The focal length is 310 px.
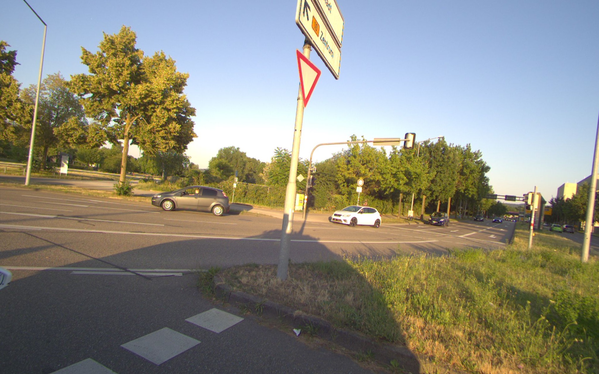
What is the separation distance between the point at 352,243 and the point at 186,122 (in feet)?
55.0

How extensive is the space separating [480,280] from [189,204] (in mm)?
13669

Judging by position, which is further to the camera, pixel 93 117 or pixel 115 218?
pixel 93 117

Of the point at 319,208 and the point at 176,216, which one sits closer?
the point at 176,216

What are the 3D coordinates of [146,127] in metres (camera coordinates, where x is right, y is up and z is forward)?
(-10.08, 4.28, 20.04)

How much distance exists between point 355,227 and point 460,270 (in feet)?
43.4

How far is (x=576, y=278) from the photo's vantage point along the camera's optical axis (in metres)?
7.82

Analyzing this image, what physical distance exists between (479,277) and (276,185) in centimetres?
2725

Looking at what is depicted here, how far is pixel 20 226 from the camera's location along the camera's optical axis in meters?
7.44

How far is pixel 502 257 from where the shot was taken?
10687 millimetres

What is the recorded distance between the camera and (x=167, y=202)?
15.8 m

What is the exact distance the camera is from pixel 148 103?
744 inches

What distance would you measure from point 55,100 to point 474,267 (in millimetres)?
33073

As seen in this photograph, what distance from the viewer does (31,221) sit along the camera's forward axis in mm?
8263

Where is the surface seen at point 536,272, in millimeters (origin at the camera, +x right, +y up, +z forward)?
(6291, -1979, 8214)

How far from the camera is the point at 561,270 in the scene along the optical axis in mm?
9191

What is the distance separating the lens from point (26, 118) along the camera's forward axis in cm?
1984

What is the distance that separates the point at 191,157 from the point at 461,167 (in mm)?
44463

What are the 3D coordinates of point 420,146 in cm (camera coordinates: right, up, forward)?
(1627, 639, 4175)

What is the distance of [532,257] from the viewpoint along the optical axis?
36.8ft

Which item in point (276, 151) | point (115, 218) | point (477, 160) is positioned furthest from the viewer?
point (477, 160)

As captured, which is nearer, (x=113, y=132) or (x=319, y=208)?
(x=113, y=132)

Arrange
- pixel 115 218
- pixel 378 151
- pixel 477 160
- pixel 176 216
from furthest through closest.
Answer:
pixel 477 160, pixel 378 151, pixel 176 216, pixel 115 218
